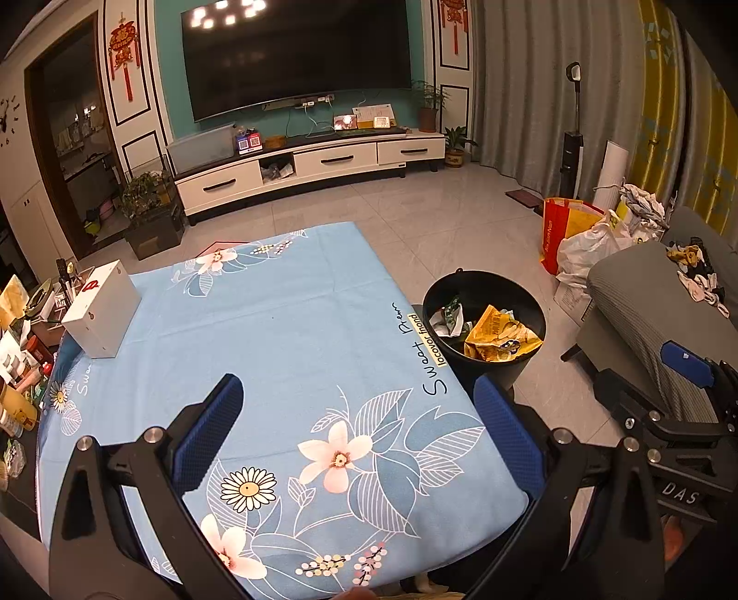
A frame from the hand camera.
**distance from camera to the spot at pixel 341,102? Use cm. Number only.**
180.4

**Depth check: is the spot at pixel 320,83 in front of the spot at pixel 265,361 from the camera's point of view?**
no

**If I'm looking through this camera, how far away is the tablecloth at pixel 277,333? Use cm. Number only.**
44.7

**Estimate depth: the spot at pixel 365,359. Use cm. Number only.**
40.0

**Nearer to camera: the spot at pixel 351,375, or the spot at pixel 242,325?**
spot at pixel 351,375

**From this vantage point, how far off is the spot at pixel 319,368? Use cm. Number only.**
39.4

